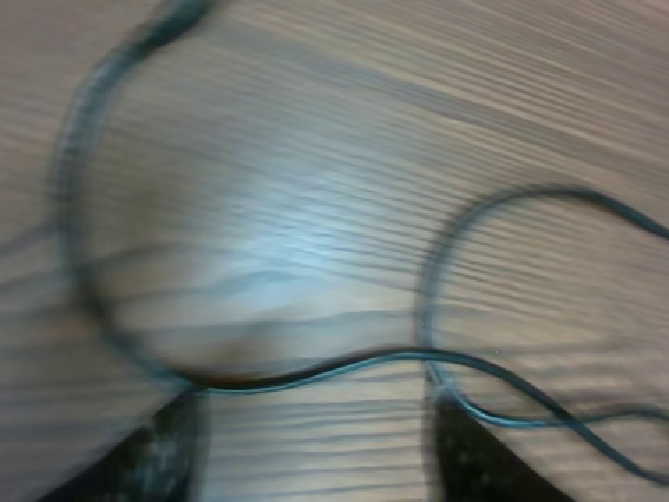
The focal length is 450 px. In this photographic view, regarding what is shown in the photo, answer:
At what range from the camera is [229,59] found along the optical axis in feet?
0.562

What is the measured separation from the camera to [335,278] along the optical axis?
184mm

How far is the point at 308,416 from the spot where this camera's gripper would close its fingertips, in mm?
91

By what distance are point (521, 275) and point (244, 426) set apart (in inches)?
5.47

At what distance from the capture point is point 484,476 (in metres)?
0.062

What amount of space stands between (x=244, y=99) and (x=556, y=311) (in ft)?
0.561

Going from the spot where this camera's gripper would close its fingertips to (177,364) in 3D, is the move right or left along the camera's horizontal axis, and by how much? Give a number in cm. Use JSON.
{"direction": "left", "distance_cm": 5.4}

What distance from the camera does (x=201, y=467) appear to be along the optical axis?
167 millimetres

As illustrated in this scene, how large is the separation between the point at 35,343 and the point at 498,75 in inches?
8.54

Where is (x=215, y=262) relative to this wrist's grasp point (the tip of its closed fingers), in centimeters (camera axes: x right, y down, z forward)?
(-4.1, -2.9, 7.4)

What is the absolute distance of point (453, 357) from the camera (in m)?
0.200

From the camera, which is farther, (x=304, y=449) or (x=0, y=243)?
(x=304, y=449)

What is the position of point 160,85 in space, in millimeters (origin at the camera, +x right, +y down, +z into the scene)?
(-64, -61, 164)

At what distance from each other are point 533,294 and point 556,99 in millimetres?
94

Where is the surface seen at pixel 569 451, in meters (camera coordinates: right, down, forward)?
(0.113, 0.096, 0.219)

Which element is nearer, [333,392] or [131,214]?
[131,214]

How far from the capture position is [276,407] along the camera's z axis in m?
0.176

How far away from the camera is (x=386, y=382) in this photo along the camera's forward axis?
0.190m

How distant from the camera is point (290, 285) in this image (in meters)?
0.178

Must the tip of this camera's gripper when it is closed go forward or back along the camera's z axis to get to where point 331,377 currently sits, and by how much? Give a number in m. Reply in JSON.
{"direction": "forward", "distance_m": 0.088}

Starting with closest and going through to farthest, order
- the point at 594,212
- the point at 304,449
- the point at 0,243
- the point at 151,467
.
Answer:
the point at 151,467 < the point at 0,243 < the point at 304,449 < the point at 594,212

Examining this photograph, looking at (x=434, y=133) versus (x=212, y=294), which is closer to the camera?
(x=212, y=294)

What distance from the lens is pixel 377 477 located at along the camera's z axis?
189 millimetres

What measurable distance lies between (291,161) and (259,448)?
113 millimetres

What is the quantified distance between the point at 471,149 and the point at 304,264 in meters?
0.092

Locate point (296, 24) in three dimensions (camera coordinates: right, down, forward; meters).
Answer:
(-0.015, -0.090, 0.179)

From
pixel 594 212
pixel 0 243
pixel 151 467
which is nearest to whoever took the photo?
pixel 151 467
